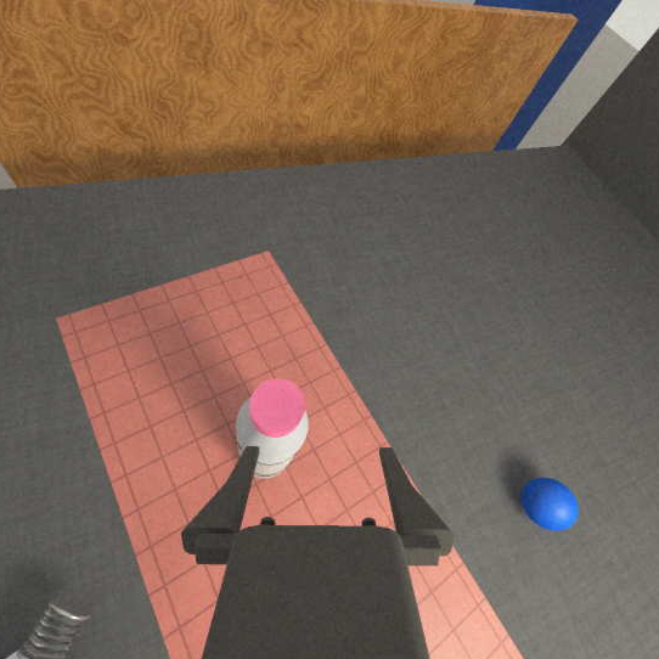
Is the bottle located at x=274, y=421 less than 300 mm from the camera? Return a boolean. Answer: true
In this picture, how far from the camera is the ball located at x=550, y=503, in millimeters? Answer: 303
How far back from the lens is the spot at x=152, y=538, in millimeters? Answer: 267
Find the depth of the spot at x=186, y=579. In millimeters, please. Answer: 260
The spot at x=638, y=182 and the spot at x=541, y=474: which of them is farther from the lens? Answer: spot at x=638, y=182
